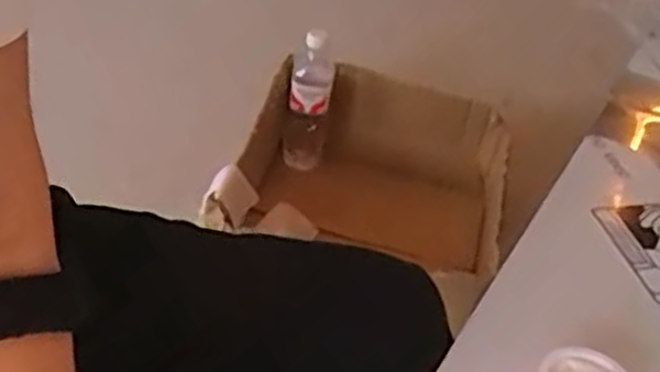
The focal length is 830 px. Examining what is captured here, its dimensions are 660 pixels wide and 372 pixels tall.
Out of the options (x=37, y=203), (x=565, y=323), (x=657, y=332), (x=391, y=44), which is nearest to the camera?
(x=37, y=203)

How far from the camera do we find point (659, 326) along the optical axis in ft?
1.808

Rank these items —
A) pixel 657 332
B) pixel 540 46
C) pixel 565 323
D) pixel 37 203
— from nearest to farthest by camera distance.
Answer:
pixel 37 203 < pixel 657 332 < pixel 565 323 < pixel 540 46

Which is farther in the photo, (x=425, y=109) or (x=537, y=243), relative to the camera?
(x=425, y=109)

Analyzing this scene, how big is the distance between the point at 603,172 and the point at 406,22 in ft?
1.886

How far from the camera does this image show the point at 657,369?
1.813 feet

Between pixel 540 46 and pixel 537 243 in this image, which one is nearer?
pixel 537 243

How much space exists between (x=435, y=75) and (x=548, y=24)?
0.828 feet

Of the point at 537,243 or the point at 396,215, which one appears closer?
the point at 537,243

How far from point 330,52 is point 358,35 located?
0.065m

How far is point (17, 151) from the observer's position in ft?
0.988

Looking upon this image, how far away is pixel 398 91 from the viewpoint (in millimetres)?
1256

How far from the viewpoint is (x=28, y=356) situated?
0.295 metres

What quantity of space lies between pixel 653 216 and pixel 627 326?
90 mm

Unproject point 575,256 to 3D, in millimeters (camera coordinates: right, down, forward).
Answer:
(179, 52, 621)

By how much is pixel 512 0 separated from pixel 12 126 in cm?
78.7

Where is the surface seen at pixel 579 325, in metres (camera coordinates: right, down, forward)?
(0.180, 0.101, 0.616)

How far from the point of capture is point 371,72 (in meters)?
1.267

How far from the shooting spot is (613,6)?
0.797 m

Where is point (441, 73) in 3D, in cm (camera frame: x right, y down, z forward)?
(15.1, -15.3, 114.4)

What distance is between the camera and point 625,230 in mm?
599

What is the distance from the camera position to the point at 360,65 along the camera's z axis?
4.149 ft

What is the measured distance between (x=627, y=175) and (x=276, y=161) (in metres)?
0.710
